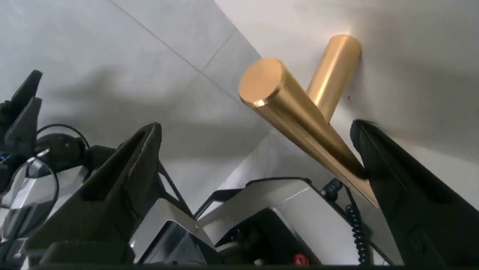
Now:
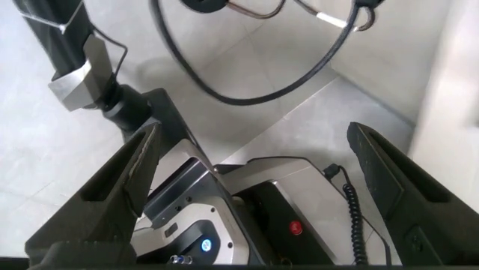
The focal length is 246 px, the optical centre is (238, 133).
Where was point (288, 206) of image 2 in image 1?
[290, 235]
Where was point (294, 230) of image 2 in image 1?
[299, 264]
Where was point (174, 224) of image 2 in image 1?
out of view
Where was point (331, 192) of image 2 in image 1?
[332, 217]
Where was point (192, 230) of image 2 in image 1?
out of view
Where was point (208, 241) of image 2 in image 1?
out of view
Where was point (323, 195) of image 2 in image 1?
[325, 221]
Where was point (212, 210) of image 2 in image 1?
out of view
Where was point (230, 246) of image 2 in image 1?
out of view
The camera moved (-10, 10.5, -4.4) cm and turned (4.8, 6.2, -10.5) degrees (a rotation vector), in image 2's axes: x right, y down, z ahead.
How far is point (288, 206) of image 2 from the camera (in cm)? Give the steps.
Same point in image 1: (290, 235)
Lens distortion: small
With the camera's turn undone = (290, 235) rotated by (-4.8, -6.2, 10.5) degrees = (243, 264)
Parallax in y = 264 - 206 = 58 px
Pixels from centre = 264 - 133 = 131 px
Depth = (focal length · move down - pixels from centre · move ahead) / parallax = (246 · 10.5 - 131 · (-4.4)) / 58 = (2583 - (-576.4)) / 58 = 3159.4 / 58 = 54.5 cm
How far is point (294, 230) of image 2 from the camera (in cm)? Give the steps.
Same point in image 1: (299, 264)
Lens distortion: small
With the camera's turn undone = (299, 264) rotated by (-4.8, -6.2, 10.5) degrees = (246, 296)
Parallax in y = 296 - 230 = 66 px
Pixels from centre = 296 - 133 = 163 px
Depth = (focal length · move down - pixels from centre · move ahead) / parallax = (246 · 10.5 - 163 · (-4.4)) / 66 = (2583 - (-717.2)) / 66 = 3300.2 / 66 = 50.0 cm
